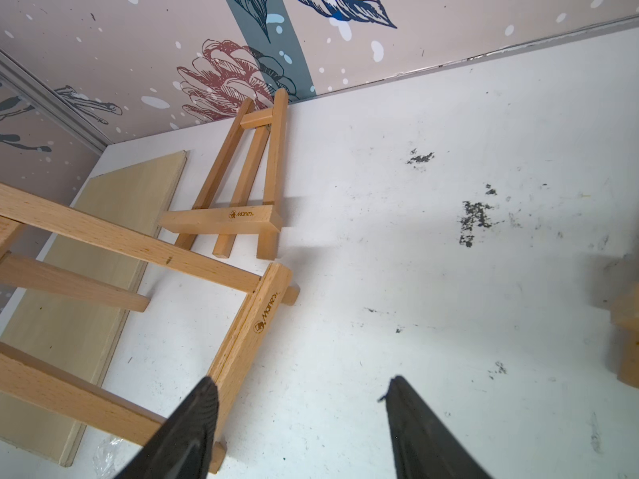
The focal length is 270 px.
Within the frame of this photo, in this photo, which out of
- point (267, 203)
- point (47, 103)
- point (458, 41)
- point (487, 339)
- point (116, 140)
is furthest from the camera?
point (116, 140)

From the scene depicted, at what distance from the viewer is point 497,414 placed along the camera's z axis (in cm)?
20.3

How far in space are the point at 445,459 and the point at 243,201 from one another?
1.179 feet

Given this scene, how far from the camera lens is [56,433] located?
0.31 meters

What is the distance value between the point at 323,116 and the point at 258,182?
0.14 metres

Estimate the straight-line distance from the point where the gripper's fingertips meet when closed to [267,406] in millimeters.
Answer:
195

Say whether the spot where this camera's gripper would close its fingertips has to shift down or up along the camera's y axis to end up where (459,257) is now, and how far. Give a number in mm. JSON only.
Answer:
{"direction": "up", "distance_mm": 34}

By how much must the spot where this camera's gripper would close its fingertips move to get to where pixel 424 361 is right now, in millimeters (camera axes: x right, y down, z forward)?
(92, 45, 136)

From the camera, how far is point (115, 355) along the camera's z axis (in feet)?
1.15

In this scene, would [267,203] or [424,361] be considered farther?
[267,203]

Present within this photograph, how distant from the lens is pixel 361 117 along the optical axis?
0.39 meters

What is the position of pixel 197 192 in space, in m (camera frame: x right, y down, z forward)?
(-0.209, -0.075, 0.444)

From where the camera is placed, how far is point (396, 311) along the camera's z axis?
0.843 feet

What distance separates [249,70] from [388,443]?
0.53 m

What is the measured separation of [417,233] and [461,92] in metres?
0.19

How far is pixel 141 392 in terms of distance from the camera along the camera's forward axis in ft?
1.02

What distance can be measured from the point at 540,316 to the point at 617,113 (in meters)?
0.20

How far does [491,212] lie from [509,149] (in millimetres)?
74

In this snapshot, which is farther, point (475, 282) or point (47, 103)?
point (47, 103)

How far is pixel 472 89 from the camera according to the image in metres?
0.34

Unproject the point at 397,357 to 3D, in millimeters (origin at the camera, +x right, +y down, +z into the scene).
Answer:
(67, 95, 240)

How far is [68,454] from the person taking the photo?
0.30m

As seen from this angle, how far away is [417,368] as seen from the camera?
0.23 meters

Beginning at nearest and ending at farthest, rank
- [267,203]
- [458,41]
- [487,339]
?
[487,339]
[267,203]
[458,41]

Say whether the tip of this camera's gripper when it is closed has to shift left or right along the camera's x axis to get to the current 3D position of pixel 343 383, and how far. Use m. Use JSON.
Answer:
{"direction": "right", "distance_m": 0.026}

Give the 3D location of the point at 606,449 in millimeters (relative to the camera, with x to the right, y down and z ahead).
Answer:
(177, 122, 180)

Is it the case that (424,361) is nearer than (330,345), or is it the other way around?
(424,361)
